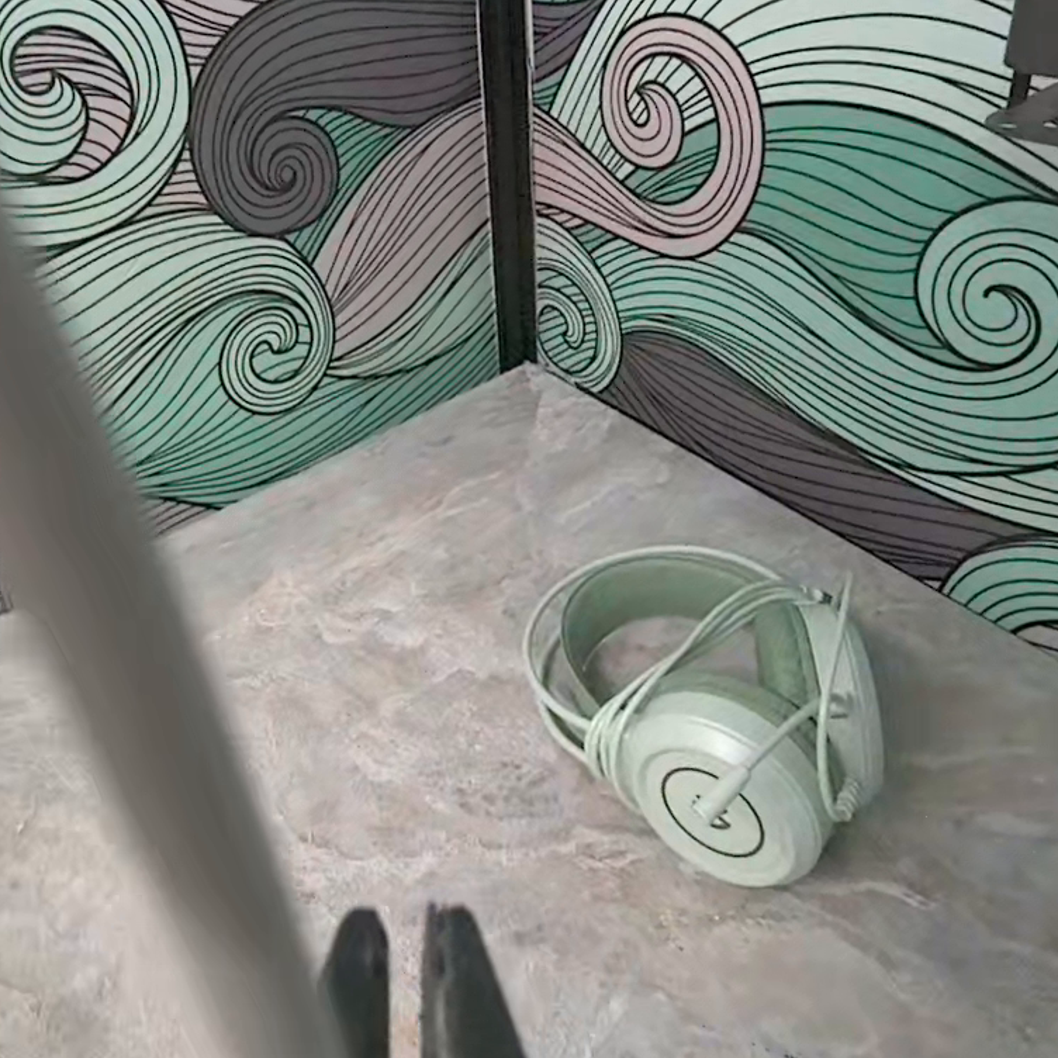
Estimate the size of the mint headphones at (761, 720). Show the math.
Real size ≈ 20.8 cm
Edges: (594, 563), (856, 808)
Size in the image = √((856 − 594)² + (808 − 563)²) = 359 px
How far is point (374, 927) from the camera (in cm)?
9.1
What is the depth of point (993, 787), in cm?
52.4
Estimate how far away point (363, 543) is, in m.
0.76
